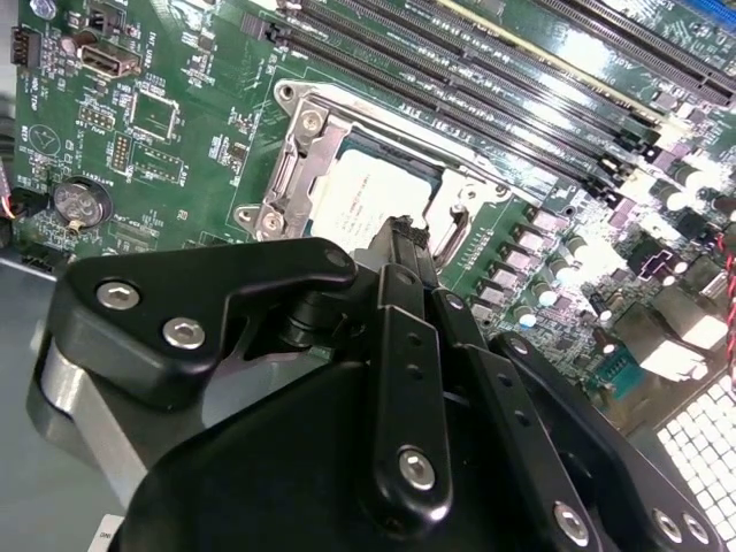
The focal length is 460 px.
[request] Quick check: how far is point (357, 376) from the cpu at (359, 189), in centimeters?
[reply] Around 10.7 centimeters, point to point.
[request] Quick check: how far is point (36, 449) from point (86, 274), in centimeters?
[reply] Around 11.7 centimeters, point to point.
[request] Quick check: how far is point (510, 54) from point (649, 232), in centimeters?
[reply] Around 10.2 centimeters, point to point.
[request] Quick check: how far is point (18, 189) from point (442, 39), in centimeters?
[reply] Around 18.5 centimeters, point to point.
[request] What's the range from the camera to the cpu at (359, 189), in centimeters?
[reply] Around 18.2 centimeters.
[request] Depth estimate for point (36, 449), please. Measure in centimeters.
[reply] Point (36, 449) sits about 15.2 centimeters away.
